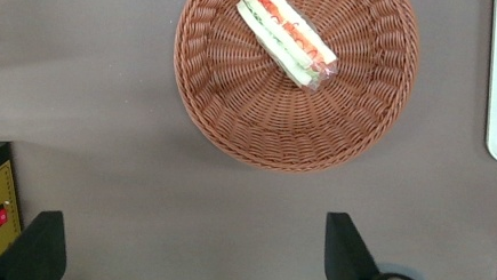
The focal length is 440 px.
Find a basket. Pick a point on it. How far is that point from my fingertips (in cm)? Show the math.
Where the fingertips would meet: at (198, 218), depth ≈ 16.3 cm
Basket: at (272, 125), depth ≈ 59.3 cm
Ahead = object depth - fingertip depth = 59.3 - 16.3 = 43.0 cm
Right of the fingertips ≈ 6.7 cm
Down from the fingertips ≈ 1.2 cm
Total distance = √(ahead² + right² + down²) = √(43.0² + 6.7² + 1.2²) = 43.5 cm
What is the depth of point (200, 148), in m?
0.61
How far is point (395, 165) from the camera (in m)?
0.61
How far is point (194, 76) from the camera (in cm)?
55.7
